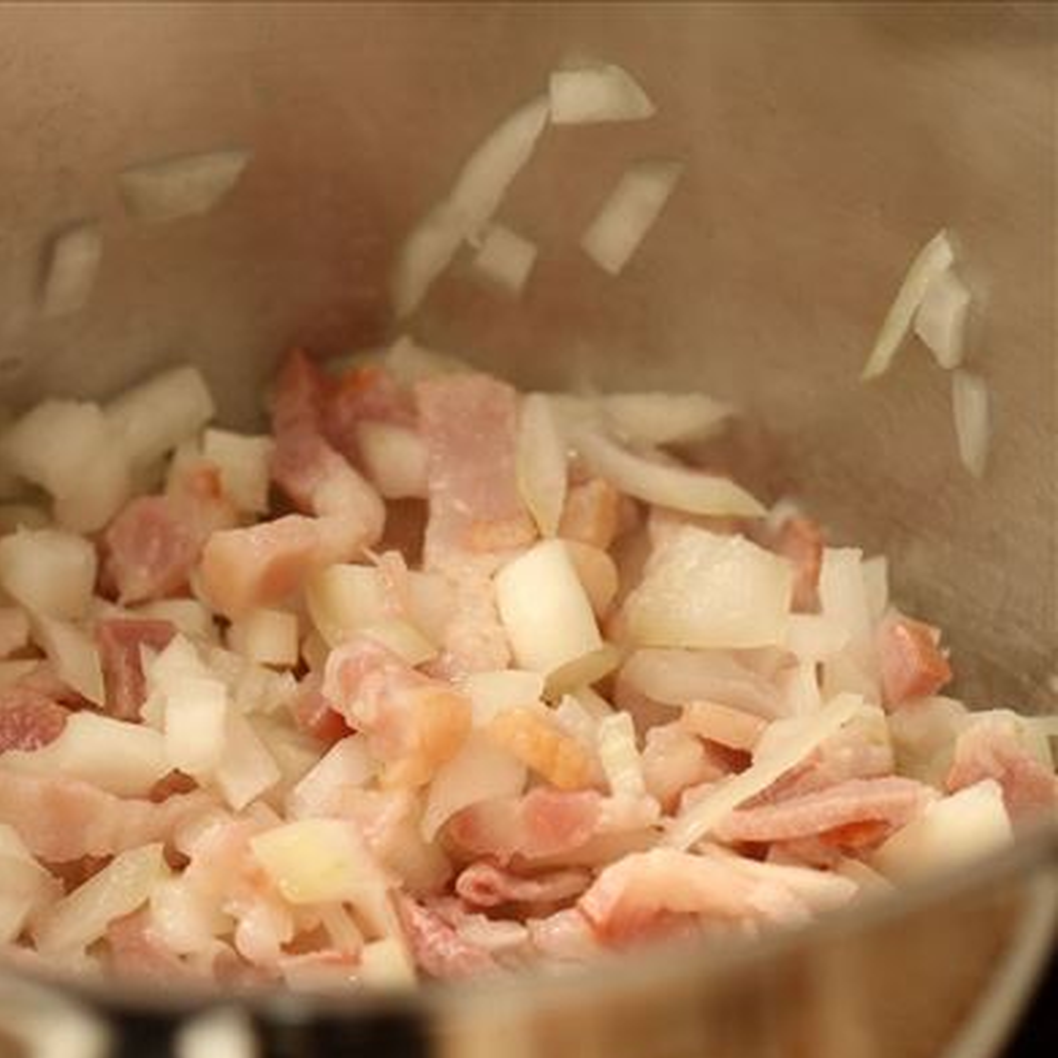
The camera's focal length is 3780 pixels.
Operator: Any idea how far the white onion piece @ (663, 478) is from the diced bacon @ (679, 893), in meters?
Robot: 0.066
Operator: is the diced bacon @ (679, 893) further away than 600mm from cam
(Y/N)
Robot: N
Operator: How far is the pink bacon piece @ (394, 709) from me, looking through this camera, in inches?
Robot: 15.2
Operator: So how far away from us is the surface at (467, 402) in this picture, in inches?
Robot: 16.8
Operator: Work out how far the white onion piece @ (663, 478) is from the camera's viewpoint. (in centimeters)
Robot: 42.5
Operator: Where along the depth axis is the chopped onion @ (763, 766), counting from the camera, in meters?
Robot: 0.392
